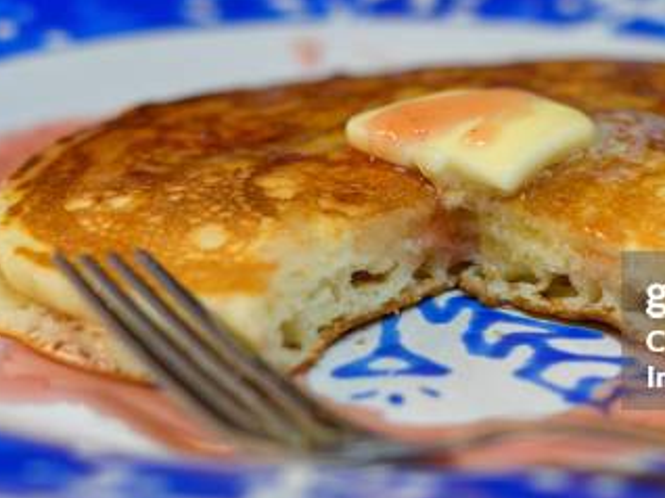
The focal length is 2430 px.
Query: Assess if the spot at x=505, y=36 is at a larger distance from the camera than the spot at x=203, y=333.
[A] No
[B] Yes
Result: B
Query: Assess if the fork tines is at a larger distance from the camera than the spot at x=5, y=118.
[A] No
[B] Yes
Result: A
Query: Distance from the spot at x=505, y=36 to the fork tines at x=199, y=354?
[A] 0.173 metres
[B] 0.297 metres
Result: A
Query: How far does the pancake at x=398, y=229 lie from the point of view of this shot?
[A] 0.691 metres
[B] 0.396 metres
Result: B
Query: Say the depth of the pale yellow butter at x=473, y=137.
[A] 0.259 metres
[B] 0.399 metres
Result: B
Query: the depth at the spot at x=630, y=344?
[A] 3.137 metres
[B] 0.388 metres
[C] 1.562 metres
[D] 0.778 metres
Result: B
